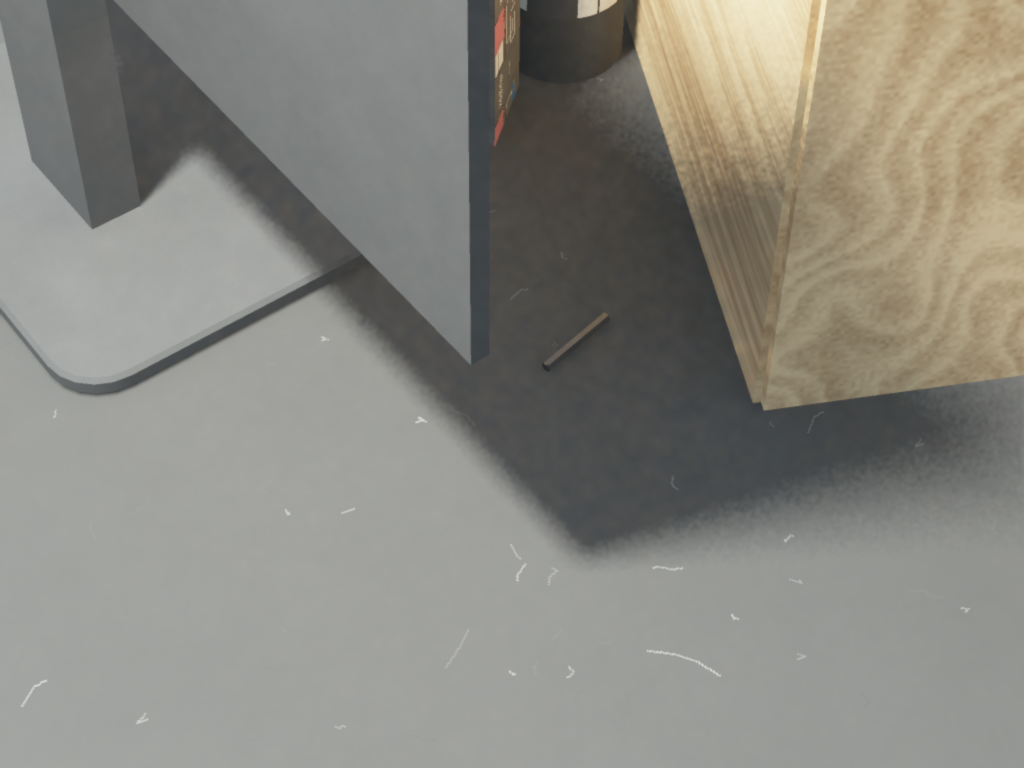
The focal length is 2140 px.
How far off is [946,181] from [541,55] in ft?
0.882

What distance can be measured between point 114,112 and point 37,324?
0.096 m

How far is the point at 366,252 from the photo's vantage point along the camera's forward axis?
2.538 ft

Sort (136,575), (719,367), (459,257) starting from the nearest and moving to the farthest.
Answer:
(459,257)
(136,575)
(719,367)

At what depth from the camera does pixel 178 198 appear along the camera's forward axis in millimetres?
965

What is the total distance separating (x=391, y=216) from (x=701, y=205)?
247mm

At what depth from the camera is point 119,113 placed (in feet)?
3.010

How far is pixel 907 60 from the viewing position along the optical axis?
2.499ft

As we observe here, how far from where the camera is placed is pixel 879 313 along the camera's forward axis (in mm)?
866

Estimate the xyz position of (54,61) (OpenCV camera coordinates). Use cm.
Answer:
(-18.8, -13.3, 88.2)

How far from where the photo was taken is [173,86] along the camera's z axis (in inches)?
39.91

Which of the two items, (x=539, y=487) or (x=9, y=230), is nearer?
(x=539, y=487)

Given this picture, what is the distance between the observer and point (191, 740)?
0.795m

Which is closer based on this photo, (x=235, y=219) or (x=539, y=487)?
(x=539, y=487)

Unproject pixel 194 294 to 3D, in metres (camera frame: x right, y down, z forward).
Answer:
(-0.137, -0.039, 0.927)

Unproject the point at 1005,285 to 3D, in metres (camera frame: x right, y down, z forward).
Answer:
(0.200, -0.040, 0.867)

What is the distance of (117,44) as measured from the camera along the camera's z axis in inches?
40.67

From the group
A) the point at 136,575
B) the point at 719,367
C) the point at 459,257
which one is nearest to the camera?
the point at 459,257

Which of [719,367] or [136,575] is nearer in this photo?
[136,575]

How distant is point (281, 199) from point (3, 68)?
0.164m

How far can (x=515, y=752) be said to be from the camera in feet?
2.602

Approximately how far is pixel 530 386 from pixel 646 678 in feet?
0.497

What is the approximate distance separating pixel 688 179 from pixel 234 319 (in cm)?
21.5
